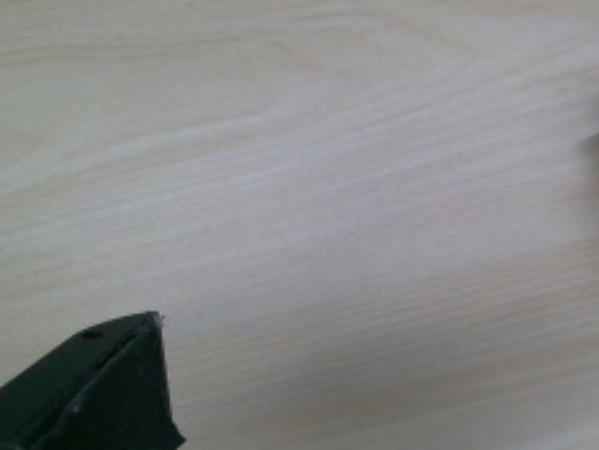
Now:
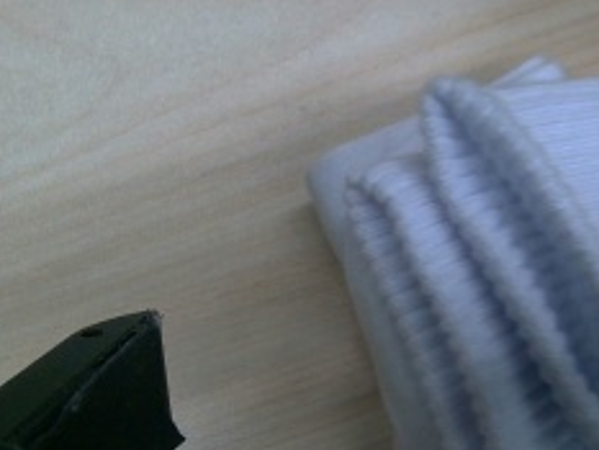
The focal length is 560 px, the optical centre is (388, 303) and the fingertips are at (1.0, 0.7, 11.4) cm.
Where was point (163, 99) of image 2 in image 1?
[499, 69]
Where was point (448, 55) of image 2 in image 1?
out of view
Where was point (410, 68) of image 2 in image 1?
out of view
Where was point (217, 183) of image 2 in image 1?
[531, 121]
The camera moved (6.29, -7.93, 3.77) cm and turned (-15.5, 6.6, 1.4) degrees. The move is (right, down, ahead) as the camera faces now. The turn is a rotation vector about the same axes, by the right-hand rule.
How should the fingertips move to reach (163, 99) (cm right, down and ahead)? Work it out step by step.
Match in image 1: (499, 69)
Lens distortion: small
With the camera's turn undone = (499, 69) rotated by (15.5, -6.6, -1.4) degrees = (437, -133)
Shift in x = 437 - 163 = 274 px
Pixels from centre = 437 - 388 = 49 px
Depth = (focal length · move right - pixels from centre · move ahead) / shift = (560 · 6.29 - 49 · 3.77) / 274 = (3522.4 - 184.73) / 274 = 3337.67 / 274 = 12.2 cm
Right of the camera = (x - centre x) · depth / focal length = (163 - 388) · 12.2 / 560 = -4.9 cm
Down from the camera = (y - centre y) · depth / focal length = (99 - 303) · 12.2 / 560 = -4.4 cm
Offset = (right, down, depth) - fingertips = (-4.9, -4.4, 12.2) - (1.0, 0.7, 11.4) = (-5.9, -5.1, 0.8) cm
If I closed now, would that point be between the fingertips? no
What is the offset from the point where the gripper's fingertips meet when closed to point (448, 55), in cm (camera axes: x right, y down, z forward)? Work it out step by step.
Match in image 1: out of view, so can't triangulate
Depth by eye ≈ 12.9 cm
Right of the camera = (x - centre x) · depth / focal length = (448 - 388) · 12.9 / 560 = 1.4 cm
Down from the camera = (y - centre y) · depth / focal length = (55 - 303) · 12.9 / 560 = -5.7 cm
Offset = (right, down, depth) - fingertips = (1.4, -5.7, 12.9) - (1.0, 0.7, 11.4) = (0.4, -6.4, 1.5) cm
If I closed now, would that point be between the fingertips? no
